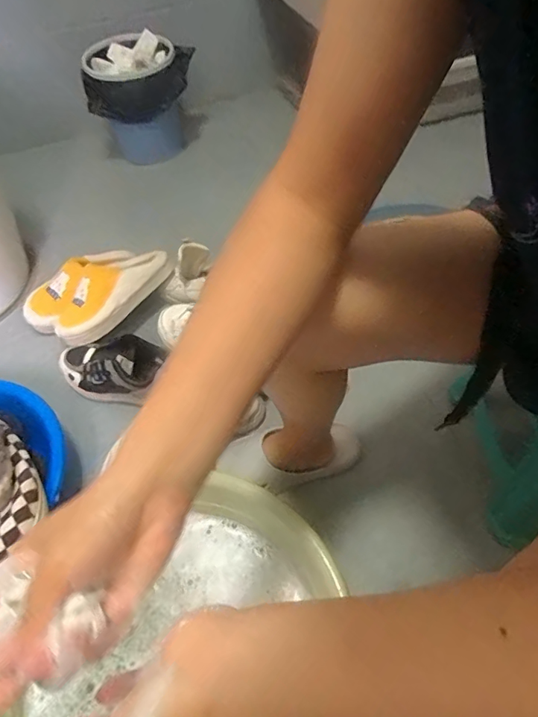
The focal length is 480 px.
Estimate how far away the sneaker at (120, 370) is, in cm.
85.9
